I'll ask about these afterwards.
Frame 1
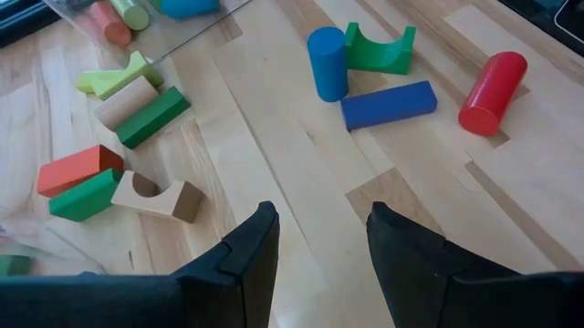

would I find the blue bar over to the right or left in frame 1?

right

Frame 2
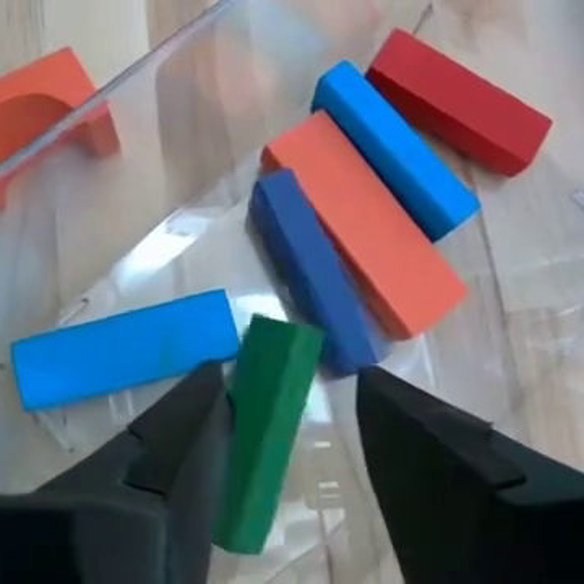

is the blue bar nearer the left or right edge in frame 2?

left

